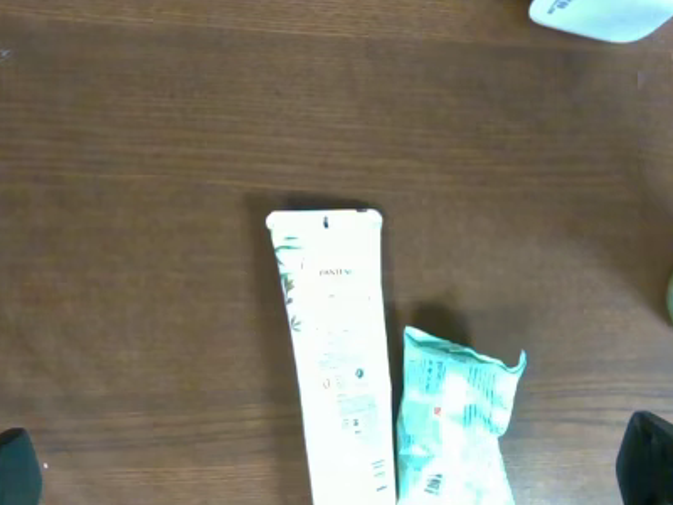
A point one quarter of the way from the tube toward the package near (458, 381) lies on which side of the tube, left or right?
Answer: right
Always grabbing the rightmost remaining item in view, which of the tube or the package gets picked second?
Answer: the tube
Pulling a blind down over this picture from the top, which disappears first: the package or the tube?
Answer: the tube
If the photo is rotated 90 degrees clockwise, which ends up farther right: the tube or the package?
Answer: the tube
